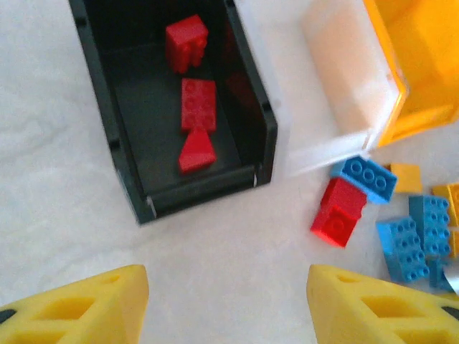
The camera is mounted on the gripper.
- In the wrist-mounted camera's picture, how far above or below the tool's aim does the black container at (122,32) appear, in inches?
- The end-effector-frame vertical offset from the gripper line to the black container at (122,32) comes out to 3.0 inches up.
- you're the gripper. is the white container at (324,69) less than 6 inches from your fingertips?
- no
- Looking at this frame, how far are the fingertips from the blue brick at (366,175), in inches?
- Distance from the fingertips to the blue brick at (366,175): 10.0 inches.
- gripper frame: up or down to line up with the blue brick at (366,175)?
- In the end effector's frame, the vertical direction toward the blue brick at (366,175) is down.
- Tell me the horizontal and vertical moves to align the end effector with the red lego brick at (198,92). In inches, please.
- You point straight at the red lego brick at (198,92) after moving 1.0 inches left and 1.0 inches up.
